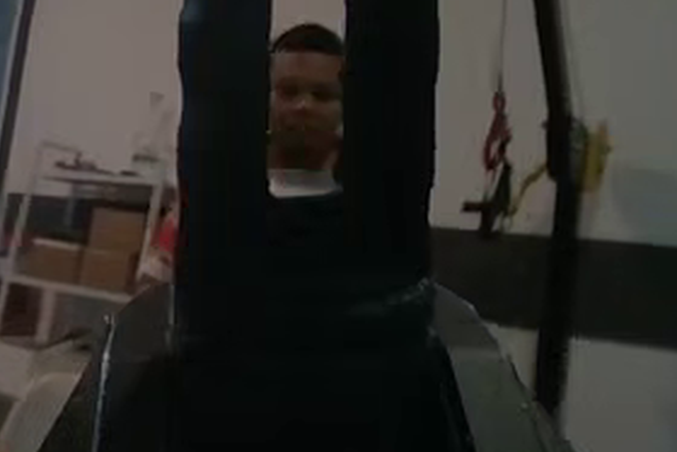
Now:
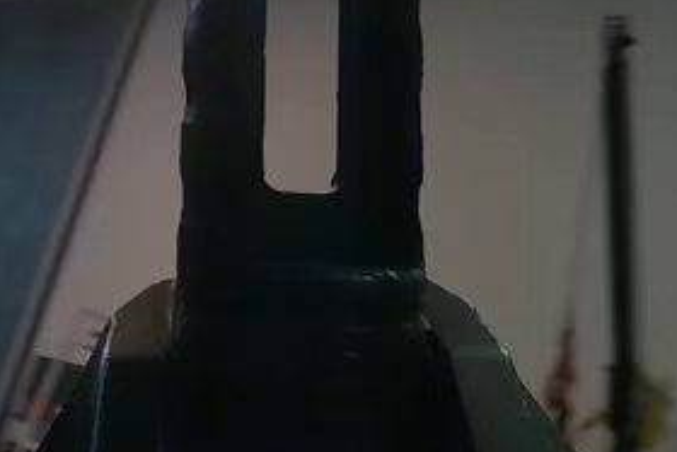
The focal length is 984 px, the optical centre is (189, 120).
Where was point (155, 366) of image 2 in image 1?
on the gripper
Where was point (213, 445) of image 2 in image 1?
on the gripper
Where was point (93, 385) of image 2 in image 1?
on the gripper
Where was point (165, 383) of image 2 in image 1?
on the gripper
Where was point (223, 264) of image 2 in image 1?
on the gripper
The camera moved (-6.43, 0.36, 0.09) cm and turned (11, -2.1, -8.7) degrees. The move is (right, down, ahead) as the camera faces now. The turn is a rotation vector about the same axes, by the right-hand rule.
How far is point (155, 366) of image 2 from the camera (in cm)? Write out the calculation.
In image 1: it moves with the camera, so can't triangulate
Estimated depth: about 7.8 cm
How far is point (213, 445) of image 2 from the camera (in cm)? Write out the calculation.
In image 1: it moves with the camera, so can't triangulate
Estimated depth: about 7.8 cm
